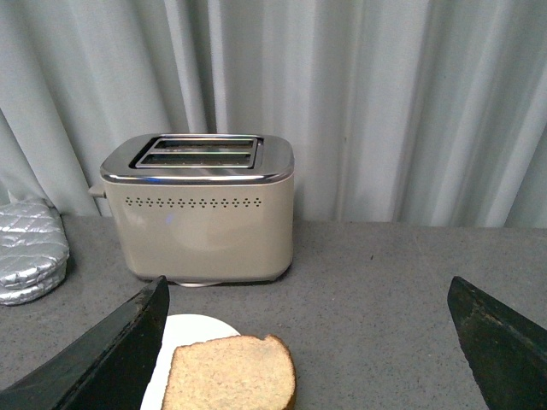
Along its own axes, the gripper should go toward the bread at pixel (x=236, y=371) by 1.9 in to the left and 10.0 in down.
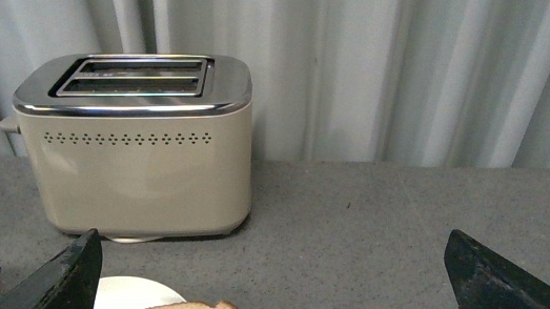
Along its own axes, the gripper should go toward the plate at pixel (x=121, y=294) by 4.7 in to the left and 10.7 in down.
